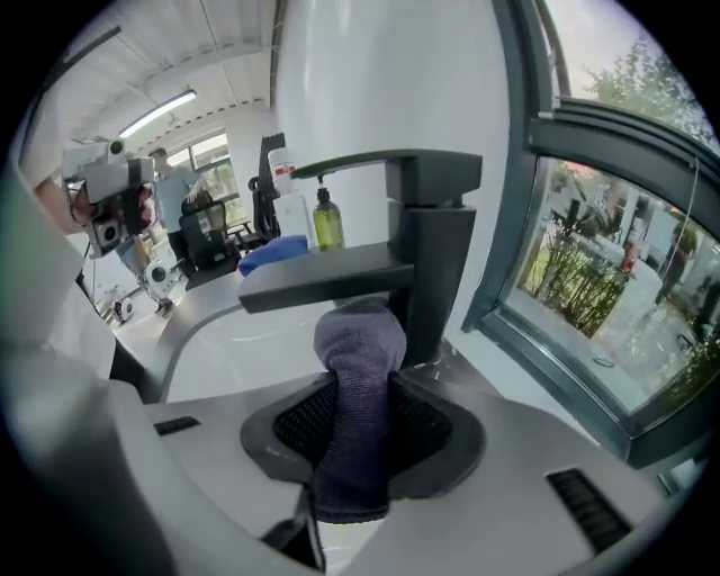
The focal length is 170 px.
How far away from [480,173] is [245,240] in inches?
93.41

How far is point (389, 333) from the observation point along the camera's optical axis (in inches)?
4.42

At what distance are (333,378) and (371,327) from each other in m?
0.040

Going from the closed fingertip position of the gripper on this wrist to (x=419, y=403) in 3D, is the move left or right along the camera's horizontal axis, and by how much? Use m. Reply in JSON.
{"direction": "right", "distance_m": 0.034}

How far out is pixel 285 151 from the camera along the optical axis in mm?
1245

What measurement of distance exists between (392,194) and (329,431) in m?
0.151

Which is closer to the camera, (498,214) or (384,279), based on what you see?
(384,279)

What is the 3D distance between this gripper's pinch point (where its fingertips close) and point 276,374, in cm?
13.6

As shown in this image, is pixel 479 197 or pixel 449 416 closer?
pixel 449 416

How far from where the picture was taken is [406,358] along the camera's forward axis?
14.7cm

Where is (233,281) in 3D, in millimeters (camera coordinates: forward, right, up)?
(366, -325, 21)

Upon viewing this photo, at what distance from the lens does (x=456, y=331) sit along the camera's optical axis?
0.559 meters

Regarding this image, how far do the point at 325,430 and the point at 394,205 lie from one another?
0.463 feet

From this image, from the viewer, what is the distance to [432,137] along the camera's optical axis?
0.733ft

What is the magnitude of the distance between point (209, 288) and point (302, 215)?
4.783ft

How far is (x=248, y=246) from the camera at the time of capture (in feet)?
5.893

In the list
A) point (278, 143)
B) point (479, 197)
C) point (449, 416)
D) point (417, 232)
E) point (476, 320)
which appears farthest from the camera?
point (278, 143)

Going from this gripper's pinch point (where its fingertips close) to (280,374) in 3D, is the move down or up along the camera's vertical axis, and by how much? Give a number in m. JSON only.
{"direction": "down", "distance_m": 0.050}

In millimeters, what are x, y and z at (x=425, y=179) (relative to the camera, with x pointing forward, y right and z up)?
(66, 28, 50)

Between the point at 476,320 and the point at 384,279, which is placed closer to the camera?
the point at 384,279

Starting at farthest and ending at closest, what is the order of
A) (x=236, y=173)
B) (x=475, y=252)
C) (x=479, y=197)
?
(x=236, y=173) > (x=475, y=252) > (x=479, y=197)

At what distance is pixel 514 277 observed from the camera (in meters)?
0.479

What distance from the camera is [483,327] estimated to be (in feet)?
1.768

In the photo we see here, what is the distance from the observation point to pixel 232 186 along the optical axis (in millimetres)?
2973

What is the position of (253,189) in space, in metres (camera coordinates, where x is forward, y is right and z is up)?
(1.577, -1.250, 1.152)

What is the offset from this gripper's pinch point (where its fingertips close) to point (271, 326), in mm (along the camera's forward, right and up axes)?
(141, -138, -5)

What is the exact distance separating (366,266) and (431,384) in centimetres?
7.7
